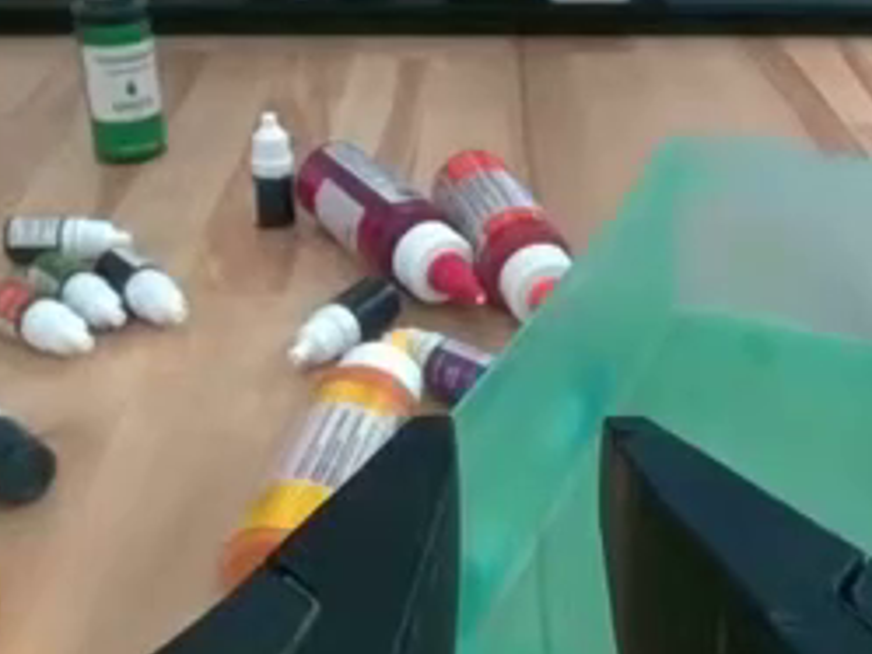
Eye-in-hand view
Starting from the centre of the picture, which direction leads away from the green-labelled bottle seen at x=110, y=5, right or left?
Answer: Right
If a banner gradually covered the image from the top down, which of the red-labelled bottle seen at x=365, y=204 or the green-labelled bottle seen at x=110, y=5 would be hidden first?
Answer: The green-labelled bottle
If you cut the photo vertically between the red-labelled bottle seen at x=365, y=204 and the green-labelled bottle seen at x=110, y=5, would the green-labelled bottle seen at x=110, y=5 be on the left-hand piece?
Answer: Yes
